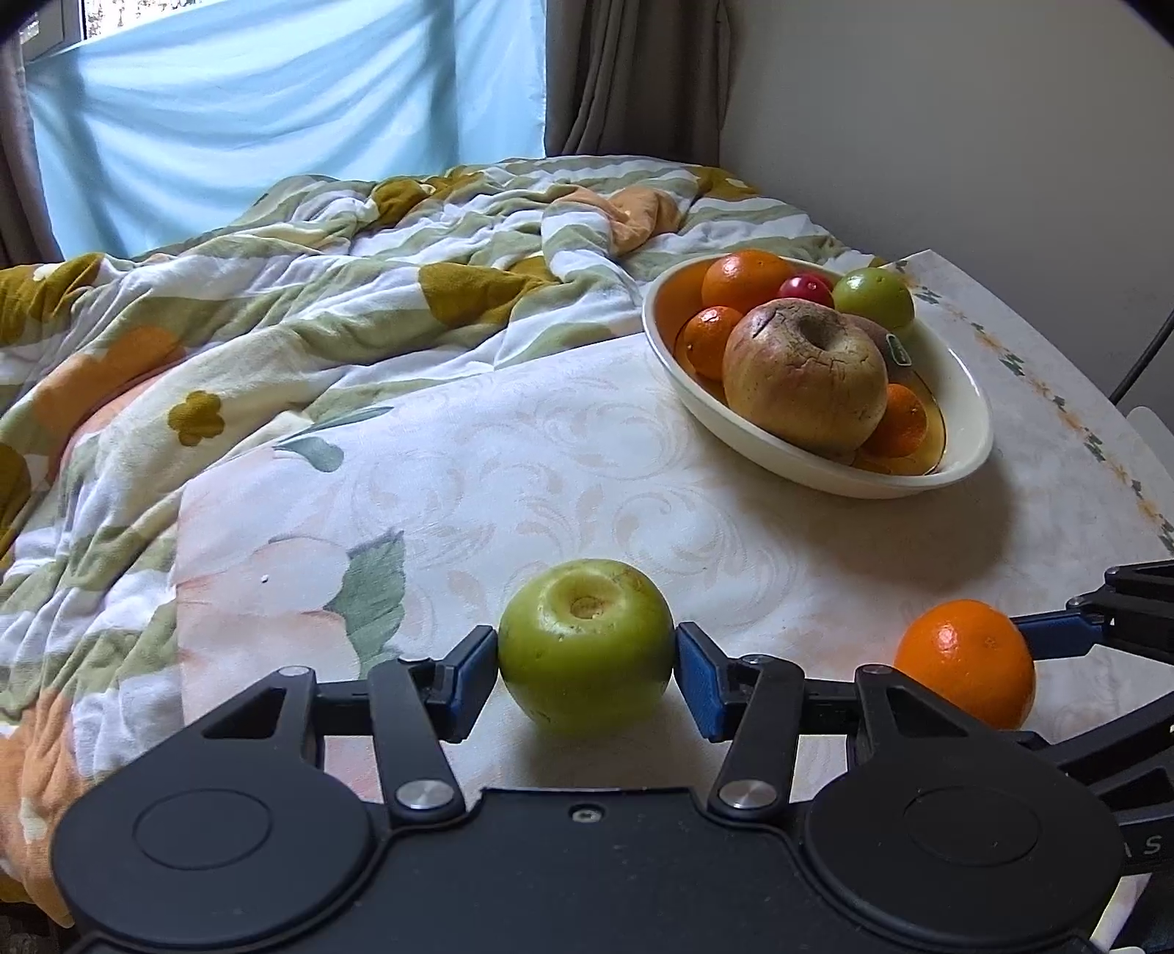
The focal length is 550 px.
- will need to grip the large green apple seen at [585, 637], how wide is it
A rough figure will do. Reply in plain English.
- That'd be about 5 cm.
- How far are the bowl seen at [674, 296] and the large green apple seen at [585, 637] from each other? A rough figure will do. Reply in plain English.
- I get 22 cm.
